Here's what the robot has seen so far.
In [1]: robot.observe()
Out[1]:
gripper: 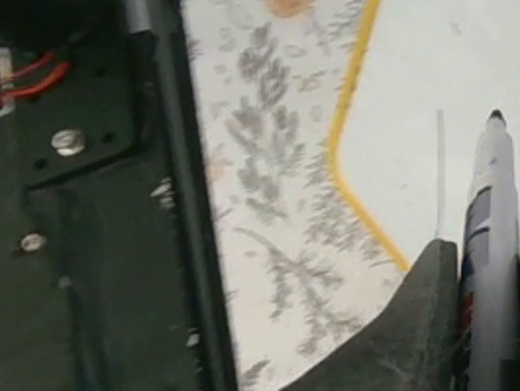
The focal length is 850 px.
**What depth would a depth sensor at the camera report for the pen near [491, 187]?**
Roughly 5.9 inches.

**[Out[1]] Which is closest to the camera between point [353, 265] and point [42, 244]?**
Point [353, 265].

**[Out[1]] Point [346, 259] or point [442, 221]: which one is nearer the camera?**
Point [442, 221].

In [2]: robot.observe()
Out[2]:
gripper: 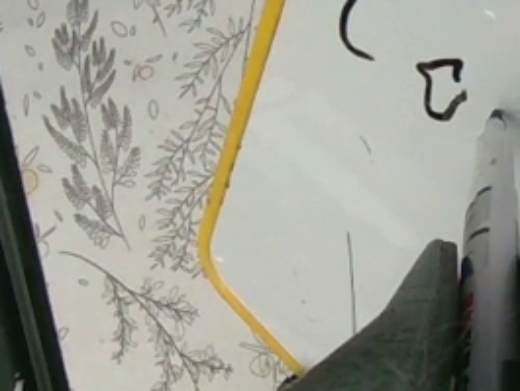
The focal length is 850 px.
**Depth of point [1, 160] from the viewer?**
Roughly 15.8 inches.

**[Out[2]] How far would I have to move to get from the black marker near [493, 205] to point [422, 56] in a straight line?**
Roughly 2.5 inches.

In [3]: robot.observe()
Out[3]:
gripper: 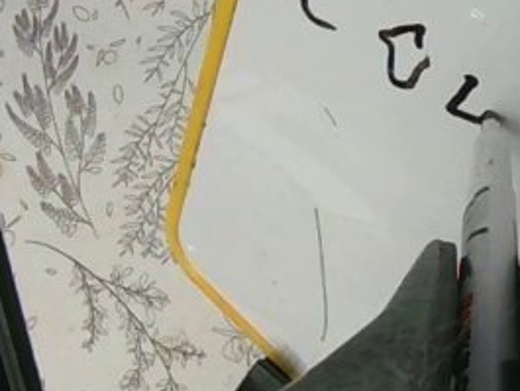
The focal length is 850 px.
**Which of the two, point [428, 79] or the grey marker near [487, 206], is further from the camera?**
Point [428, 79].

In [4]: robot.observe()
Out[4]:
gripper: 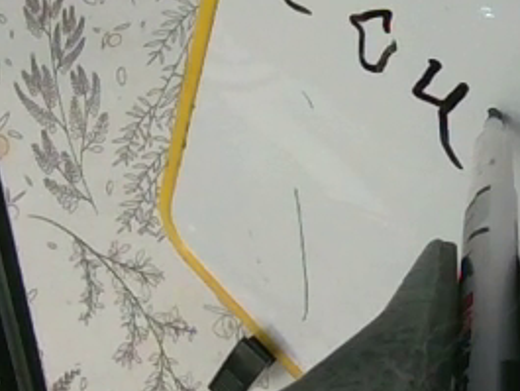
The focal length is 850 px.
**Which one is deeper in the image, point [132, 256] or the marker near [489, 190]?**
Point [132, 256].

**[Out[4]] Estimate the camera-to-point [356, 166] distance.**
Roughly 9.3 inches.

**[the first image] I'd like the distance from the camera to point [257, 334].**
Roughly 16.3 inches.

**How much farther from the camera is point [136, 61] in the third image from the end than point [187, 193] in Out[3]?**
3.4 inches.

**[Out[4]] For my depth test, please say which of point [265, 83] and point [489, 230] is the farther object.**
Point [265, 83].

